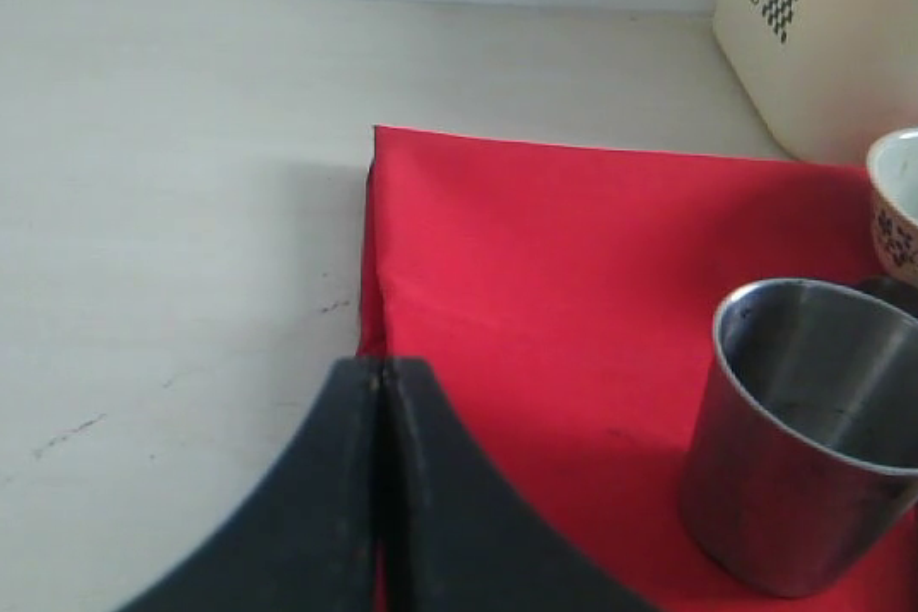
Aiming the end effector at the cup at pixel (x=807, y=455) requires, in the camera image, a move down.
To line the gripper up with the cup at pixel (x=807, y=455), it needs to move 0.116m right.
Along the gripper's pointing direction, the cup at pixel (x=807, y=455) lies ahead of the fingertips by 0.091m.
